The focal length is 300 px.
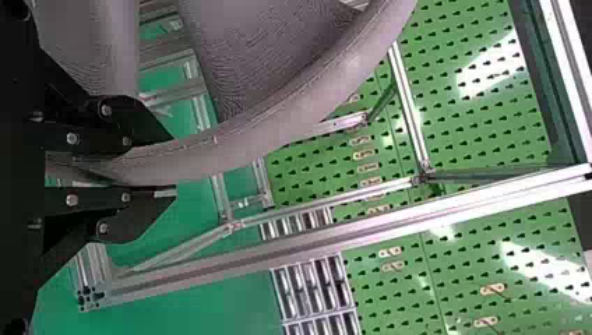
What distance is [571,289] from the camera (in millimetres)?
1001

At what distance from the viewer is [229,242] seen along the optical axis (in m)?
0.666

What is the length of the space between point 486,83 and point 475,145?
0.732 feet

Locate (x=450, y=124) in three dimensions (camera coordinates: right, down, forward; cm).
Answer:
(53.1, -15.8, 104.2)

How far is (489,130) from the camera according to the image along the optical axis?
1032mm

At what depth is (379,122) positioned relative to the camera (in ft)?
3.494

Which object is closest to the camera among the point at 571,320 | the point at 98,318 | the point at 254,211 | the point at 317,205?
the point at 98,318

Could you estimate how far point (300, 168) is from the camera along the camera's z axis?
1.075m

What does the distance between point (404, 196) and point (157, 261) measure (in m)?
0.884

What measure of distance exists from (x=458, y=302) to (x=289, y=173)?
2.392 ft

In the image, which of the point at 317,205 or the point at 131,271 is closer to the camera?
the point at 131,271

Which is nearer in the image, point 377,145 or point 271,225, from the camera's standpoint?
point 271,225

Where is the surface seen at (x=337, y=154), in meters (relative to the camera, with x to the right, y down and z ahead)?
(0.140, -0.057, 1.068)

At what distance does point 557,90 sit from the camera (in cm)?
22.8

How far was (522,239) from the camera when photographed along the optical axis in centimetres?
101.4

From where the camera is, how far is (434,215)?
23.0 centimetres

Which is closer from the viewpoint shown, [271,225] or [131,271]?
[131,271]

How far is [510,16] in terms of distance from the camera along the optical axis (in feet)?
3.417

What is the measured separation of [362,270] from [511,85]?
0.823 metres

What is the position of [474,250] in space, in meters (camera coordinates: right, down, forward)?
(0.604, 0.275, 1.024)

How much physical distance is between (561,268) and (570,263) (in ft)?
0.109

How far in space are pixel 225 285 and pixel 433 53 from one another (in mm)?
1004

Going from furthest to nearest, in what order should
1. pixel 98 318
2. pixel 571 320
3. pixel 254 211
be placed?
pixel 571 320, pixel 254 211, pixel 98 318
